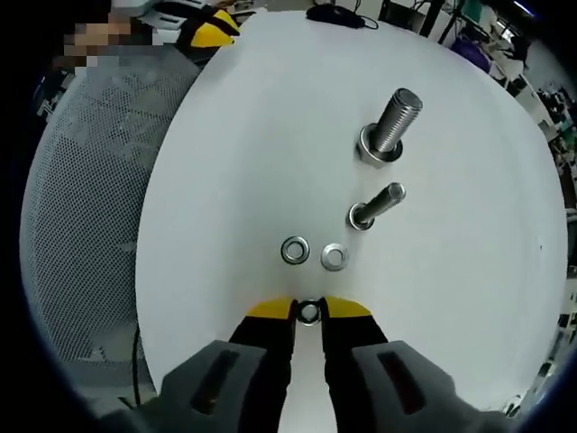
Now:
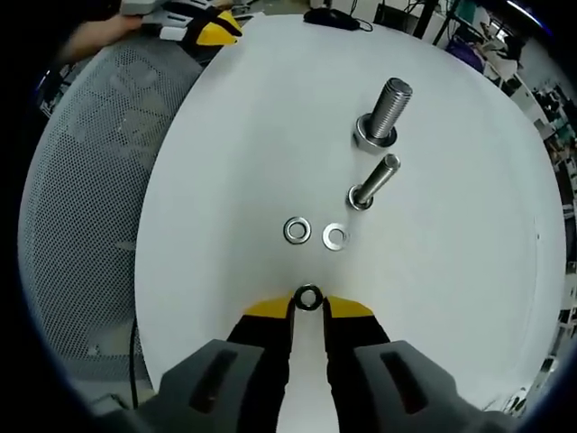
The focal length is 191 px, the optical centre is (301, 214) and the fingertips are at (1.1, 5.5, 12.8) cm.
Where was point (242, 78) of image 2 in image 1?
[240, 81]
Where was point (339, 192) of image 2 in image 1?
[339, 210]
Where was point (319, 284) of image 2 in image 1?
[319, 297]
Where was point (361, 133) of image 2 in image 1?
[364, 147]
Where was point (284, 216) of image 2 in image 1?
[282, 235]
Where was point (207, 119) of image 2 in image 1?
[204, 125]
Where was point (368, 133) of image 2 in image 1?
[372, 145]
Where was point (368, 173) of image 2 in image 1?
[370, 195]
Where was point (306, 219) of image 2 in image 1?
[304, 239]
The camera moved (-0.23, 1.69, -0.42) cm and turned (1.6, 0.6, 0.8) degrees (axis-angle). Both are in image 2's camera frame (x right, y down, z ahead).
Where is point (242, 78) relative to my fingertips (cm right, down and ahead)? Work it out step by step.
Same point in image 1: (240, 81)
Lens distortion: too large to triangulate
Depth ≈ 17.7 cm
Right of the camera ≈ -7.1 cm
Down from the camera ≈ -16.2 cm
From the fingertips = (right, down, depth) - fingertips = (-7.1, -16.2, 17.7) - (1.1, 5.5, 12.8) = (-8.2, -21.7, 4.9) cm
Between the fingers? no
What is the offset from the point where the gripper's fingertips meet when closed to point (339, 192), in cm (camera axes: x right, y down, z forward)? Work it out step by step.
Same point in image 1: (339, 210)
Lens distortion: small
Without the rotation = (339, 210) rotated by (-1.6, -0.6, -0.8) degrees = (337, 215)
Disparity in y = 215 - 192 = 23 px
Pixels from centre = 215 - 214 = 1 px
Depth = (focal length * move down - pixels from centre * move ahead) / disparity = (191 * 1.69 - 1 * (-0.42)) / 23 = (322.79 - (-0.42)) / 23 = 323.21 / 23 = 14.1 cm
Right of the camera = (x - centre x) * depth / focal length = (339 - 301) * 14.1 / 191 = 2.8 cm
Down from the camera = (y - centre y) * depth / focal length = (192 - 214) * 14.1 / 191 = -1.6 cm
From the fingertips = (right, down, depth) - fingertips = (2.8, -1.6, 14.1) - (1.1, 5.5, 12.8) = (1.7, -7.1, 1.3) cm
Between the fingers? no
